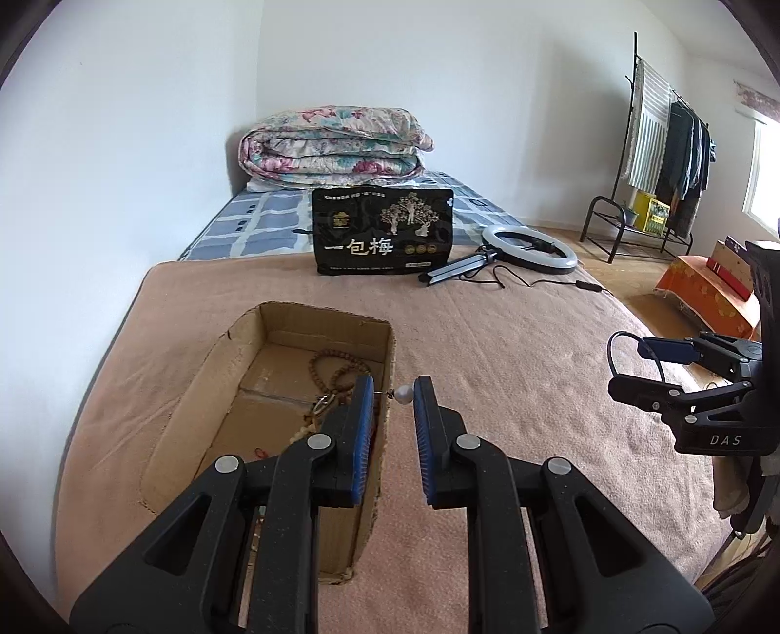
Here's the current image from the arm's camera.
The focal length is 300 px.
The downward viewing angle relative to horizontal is 38 deg.
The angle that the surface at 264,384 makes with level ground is 2 deg.
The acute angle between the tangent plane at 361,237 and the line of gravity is 22 deg.
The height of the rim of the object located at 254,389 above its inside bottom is 5cm.
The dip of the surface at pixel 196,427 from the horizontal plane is 79 deg.
